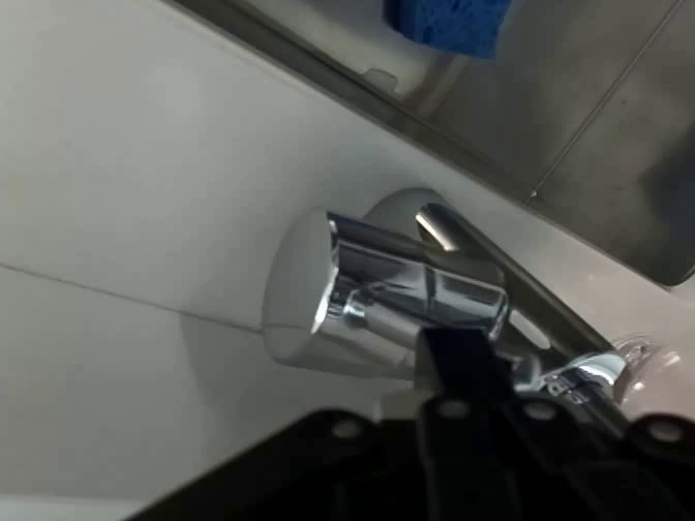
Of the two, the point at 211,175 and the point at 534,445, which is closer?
the point at 534,445

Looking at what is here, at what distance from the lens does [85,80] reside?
8.77 inches

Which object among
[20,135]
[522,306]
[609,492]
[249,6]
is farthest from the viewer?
[249,6]

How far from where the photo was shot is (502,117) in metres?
0.562

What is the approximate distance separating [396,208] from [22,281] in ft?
0.477

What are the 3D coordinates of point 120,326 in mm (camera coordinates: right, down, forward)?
(-77, 22, 254)

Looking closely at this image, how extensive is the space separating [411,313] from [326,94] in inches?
3.56

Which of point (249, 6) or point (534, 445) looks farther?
point (249, 6)

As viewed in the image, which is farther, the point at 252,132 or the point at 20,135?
the point at 252,132

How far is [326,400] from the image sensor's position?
0.298 metres

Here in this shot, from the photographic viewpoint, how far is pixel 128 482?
19.1cm

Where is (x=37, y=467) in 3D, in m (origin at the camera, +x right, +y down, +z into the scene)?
(-0.074, 0.050, 0.176)

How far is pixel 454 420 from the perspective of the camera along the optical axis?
124 millimetres

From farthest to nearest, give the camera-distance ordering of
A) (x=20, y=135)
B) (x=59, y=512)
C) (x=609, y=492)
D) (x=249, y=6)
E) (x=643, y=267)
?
(x=643, y=267) > (x=249, y=6) > (x=20, y=135) > (x=59, y=512) > (x=609, y=492)

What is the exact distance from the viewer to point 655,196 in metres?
0.577

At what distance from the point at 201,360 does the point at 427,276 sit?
8.9cm

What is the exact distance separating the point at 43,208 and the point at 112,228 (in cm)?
2.4

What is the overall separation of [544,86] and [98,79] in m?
0.409

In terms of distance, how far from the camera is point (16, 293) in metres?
0.233

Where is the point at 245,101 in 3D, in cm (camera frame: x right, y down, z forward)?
(-3.4, -5.3, 25.5)

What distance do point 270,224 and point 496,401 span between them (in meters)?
0.167

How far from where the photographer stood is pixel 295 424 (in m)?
0.121

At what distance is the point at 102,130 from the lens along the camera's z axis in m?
0.234
